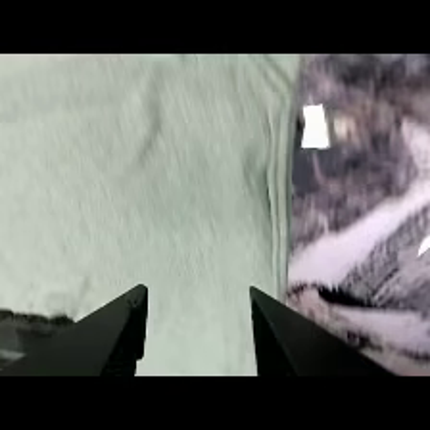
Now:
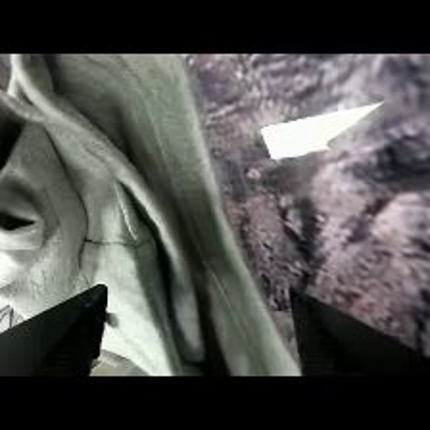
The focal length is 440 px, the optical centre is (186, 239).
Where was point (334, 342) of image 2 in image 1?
on the gripper
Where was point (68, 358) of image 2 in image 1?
on the gripper
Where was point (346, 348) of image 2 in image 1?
on the gripper
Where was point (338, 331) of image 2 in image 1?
on the gripper
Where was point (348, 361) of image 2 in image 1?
on the gripper
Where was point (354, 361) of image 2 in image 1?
on the gripper
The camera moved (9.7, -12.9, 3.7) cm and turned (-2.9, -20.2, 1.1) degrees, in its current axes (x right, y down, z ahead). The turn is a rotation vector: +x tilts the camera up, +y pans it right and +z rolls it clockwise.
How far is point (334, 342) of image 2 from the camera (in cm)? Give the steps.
Match in image 1: it moves with the camera, so can't triangulate
Depth by eye ≈ 13.3 cm
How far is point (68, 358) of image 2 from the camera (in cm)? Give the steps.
Match in image 1: it moves with the camera, so can't triangulate
Depth by eye ≈ 11.7 cm
